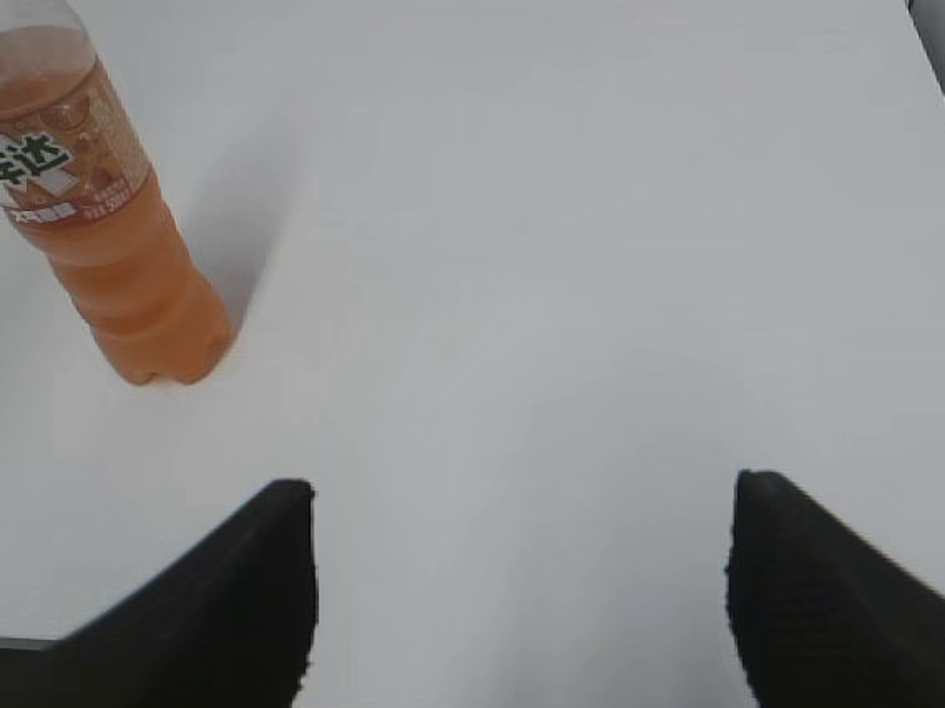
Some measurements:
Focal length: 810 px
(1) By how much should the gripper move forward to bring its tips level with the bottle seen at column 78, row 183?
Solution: 23.8 centimeters
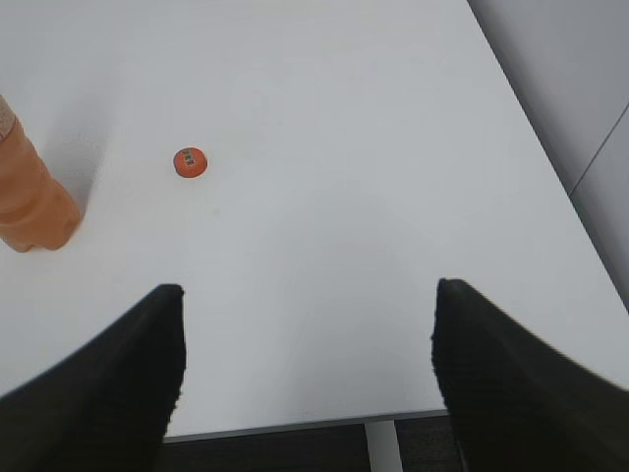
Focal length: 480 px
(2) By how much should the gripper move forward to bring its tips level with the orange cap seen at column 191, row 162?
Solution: 33.9 centimeters
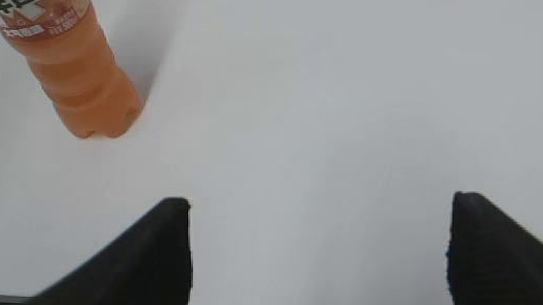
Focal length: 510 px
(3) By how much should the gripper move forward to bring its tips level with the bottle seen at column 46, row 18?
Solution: 24.0 centimeters
